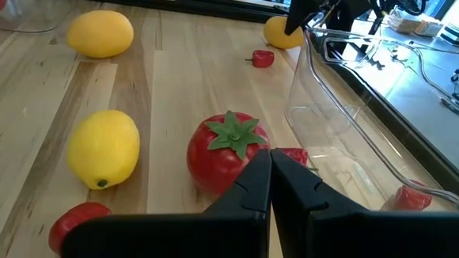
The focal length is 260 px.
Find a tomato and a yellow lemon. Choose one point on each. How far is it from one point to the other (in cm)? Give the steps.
Tomato: at (229, 138), depth ≈ 19.3 cm
Yellow lemon: at (103, 149), depth ≈ 18.5 cm
Gap across the image ≈ 9.2 cm
Depth gap = 19.3 - 18.5 = 0.8 cm
Total distance = √(gap across the image² + depth gap²) = √(9.2² + 0.8²) = 9.2 cm
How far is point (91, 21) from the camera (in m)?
0.306
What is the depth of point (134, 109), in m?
0.281
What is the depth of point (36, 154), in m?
0.213
